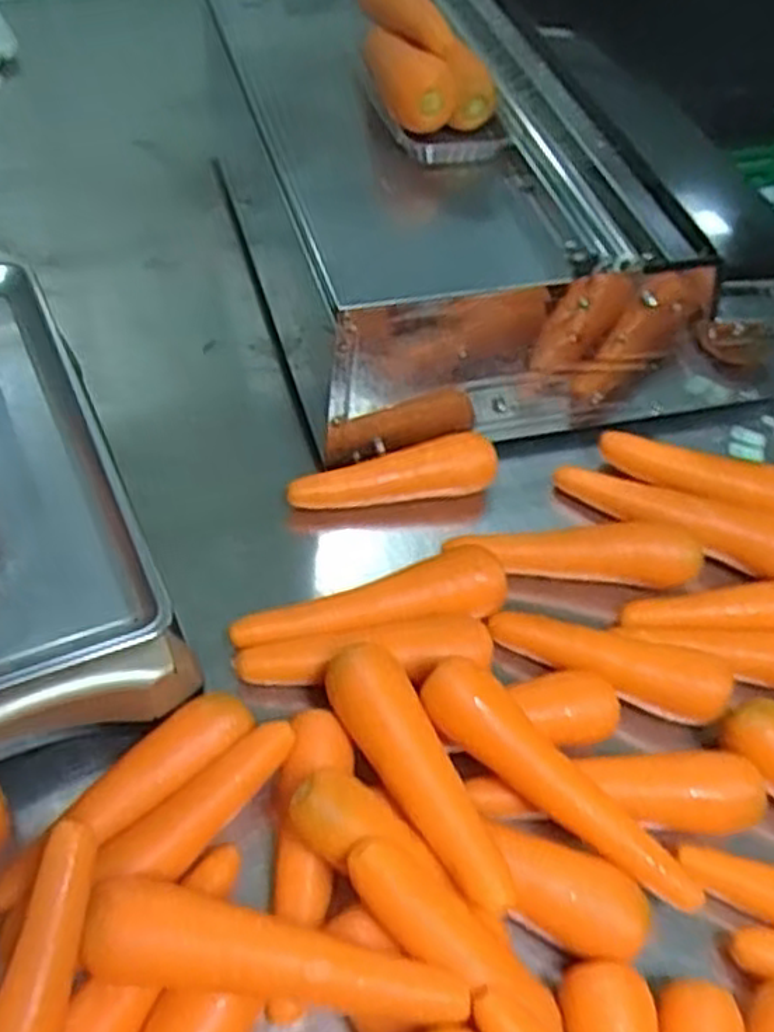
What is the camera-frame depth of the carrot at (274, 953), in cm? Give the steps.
Opposite edges: (83, 936), (468, 990)
Actual size across the view ≈ 19.1 cm
Size in the image = sqrt((468 - 83)^2 + (990 - 936)^2) = 389 px
Focal length ≈ 910 px
Distance from the camera = focal length * actual size / size in the image = 910 * 19.1 / 389 = 44.7 cm
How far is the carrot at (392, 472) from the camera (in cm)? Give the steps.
Opposite edges: (286, 499), (498, 456)
Actual size across the view ≈ 16.4 cm
Size in the image = sqrt((498 - 286)^2 + (499 - 456)^2) = 216 px
Distance from the camera = focal length * actual size / size in the image = 910 * 16.4 / 216 = 69.1 cm
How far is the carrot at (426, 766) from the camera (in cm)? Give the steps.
Opposite edges: (344, 648), (505, 916)
Actual size across the view ≈ 17.9 cm
Size in the image = sqrt((505 - 344)^2 + (916 - 648)^2) = 313 px
Distance from the camera = focal length * actual size / size in the image = 910 * 17.9 / 313 = 52.0 cm
